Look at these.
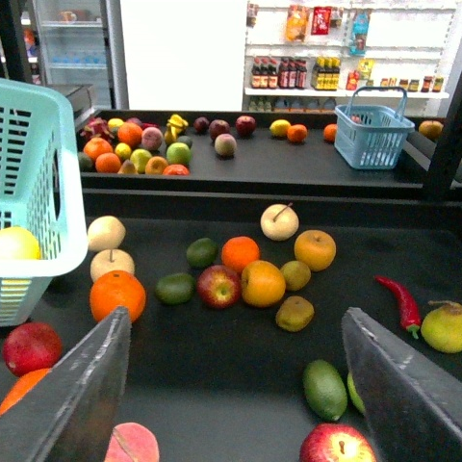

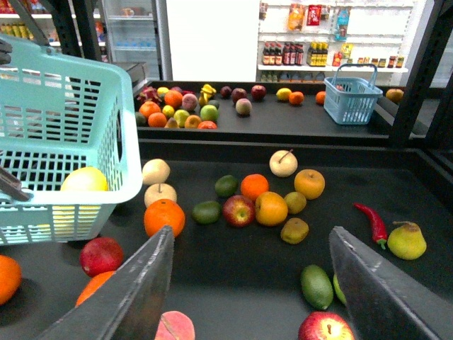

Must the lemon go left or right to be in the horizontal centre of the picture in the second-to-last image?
right
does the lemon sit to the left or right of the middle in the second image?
left
